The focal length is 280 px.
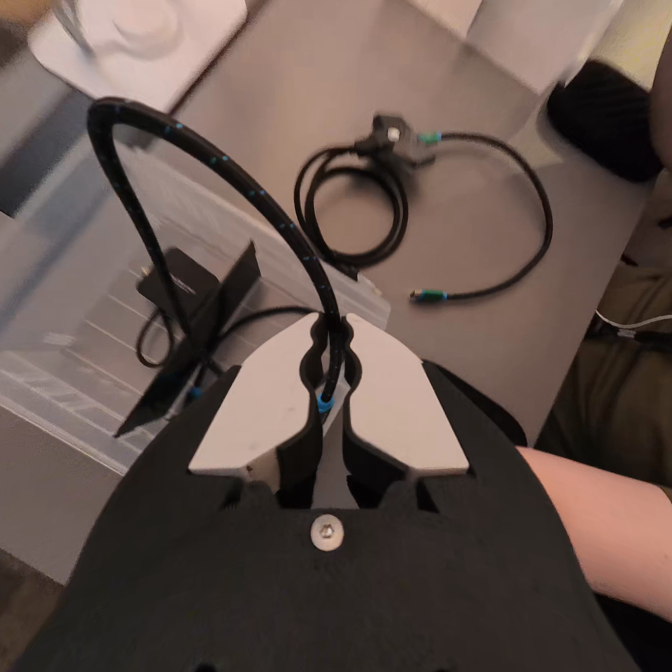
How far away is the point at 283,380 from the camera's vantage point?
88mm

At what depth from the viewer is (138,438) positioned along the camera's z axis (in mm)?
240

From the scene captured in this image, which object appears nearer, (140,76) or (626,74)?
(140,76)

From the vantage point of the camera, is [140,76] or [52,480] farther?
[140,76]

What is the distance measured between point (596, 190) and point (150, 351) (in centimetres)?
61.4

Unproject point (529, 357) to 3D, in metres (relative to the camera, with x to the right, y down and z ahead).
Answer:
(0.244, 0.028, 0.354)

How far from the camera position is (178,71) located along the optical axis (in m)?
0.345

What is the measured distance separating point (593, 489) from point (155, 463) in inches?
13.04

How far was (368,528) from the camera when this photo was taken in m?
0.050

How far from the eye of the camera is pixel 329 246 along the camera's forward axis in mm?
344

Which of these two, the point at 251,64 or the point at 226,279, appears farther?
the point at 251,64

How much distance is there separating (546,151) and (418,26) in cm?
25.0

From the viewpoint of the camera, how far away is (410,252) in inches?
13.97

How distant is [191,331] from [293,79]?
0.358 metres

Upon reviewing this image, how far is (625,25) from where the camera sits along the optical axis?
0.432 m

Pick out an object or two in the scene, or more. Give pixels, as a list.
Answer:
- black braided HDMI cable [203,160]
- clear plastic bin [54,392]

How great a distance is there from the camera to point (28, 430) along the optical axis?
0.288m

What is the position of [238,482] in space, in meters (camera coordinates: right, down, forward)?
(-0.021, 0.032, 0.062)
